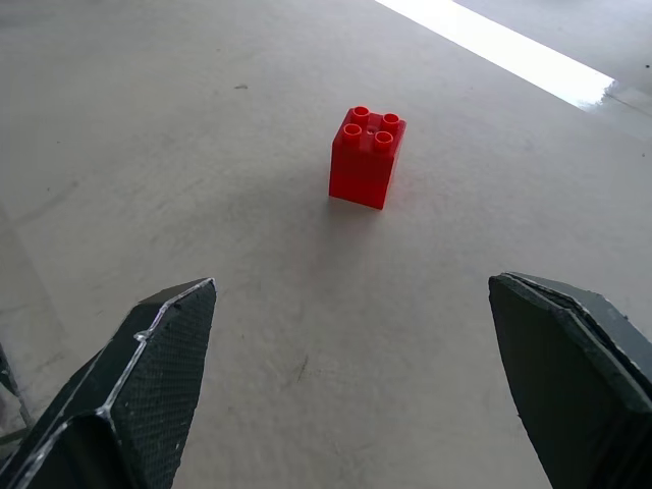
Determine whether the spot at [515, 41] is positioned at a distance of less than 20 cm from the camera.
no
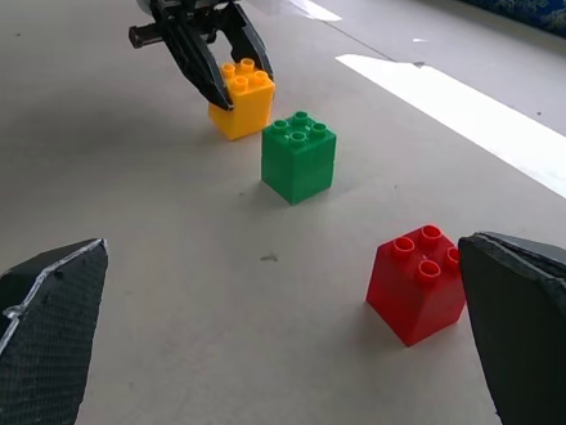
Determine whether the spot at [185, 209] is positioned at a distance of less than 60 cm from the camera.
yes
